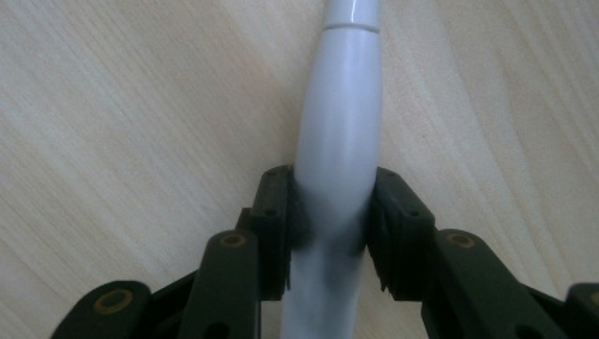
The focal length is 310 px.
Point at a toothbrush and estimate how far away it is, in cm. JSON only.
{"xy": [339, 130], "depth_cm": 8.0}
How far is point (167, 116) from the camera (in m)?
0.10
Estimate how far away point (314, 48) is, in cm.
9.9
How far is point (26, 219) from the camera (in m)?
0.11
